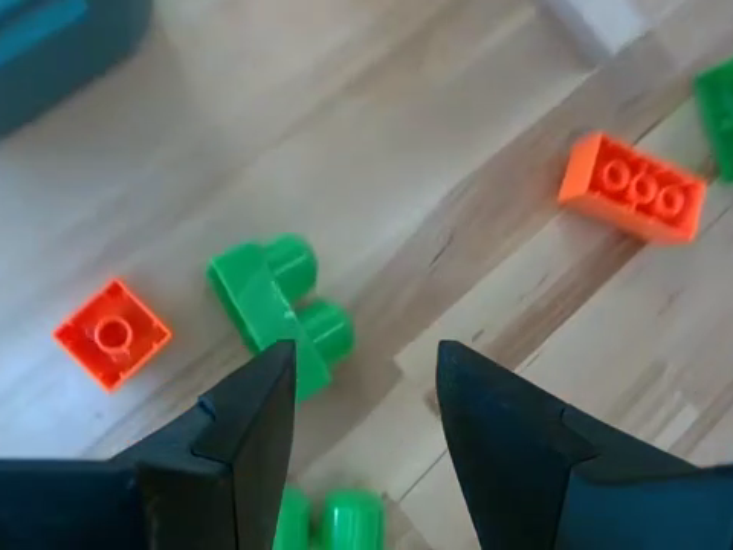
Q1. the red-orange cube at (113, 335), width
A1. Approx. 1.2 inches.

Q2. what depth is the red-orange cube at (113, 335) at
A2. Approx. 7.4 inches.

